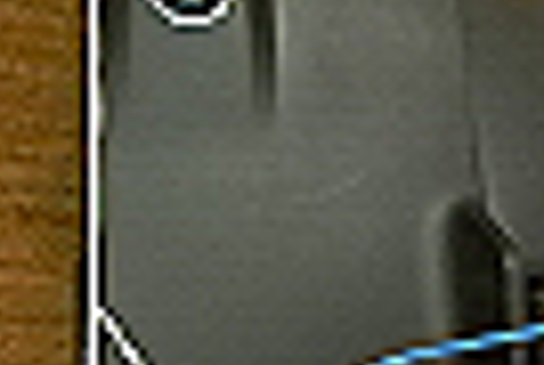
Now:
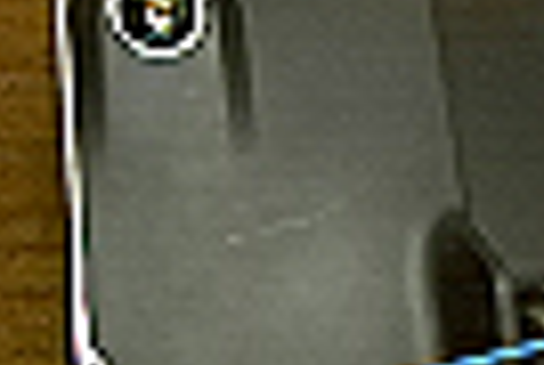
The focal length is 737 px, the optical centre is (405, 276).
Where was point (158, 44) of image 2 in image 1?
[189, 12]
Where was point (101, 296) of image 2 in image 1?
[114, 256]
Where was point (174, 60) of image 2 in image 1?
[204, 28]
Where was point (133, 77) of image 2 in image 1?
[162, 43]
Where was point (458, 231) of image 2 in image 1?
[473, 213]
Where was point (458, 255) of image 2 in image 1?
[472, 237]
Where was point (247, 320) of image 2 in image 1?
[259, 289]
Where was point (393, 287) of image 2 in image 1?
[405, 266]
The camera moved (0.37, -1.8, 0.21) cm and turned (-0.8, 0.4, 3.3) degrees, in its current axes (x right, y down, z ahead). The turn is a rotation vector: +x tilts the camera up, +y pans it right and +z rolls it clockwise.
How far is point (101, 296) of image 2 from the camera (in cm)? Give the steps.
Same point in image 1: (114, 256)
Lens distortion: small
Without the rotation = (114, 256) rotated by (0.8, -0.4, -3.3) degrees = (107, 263)
Shift in y = 263 - 296 = -33 px
Pixels from centre = 263 - 276 = -13 px
Depth = (focal length * move down - pixels from centre * move ahead) / shift = (737 * (-1.8) - (-13) * 0.21) / (-33) = (-1326.6 - (-2.73)) / (-33) = -1323.87 / (-33) = 40.1 cm
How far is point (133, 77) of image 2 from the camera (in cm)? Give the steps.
Same point in image 1: (162, 43)
Lens distortion: small
Without the rotation = (162, 43) rotated by (0.8, -0.4, -3.3) degrees = (142, 46)
Shift in y = 46 - 77 = -31 px
Pixels from centre = 46 - 276 = -230 px
Depth = (focal length * move down - pixels from centre * move ahead) / shift = (737 * (-1.8) - (-230) * 0.21) / (-31) = (-1326.6 - (-48.3)) / (-31) = -1278.3 / (-31) = 41.2 cm
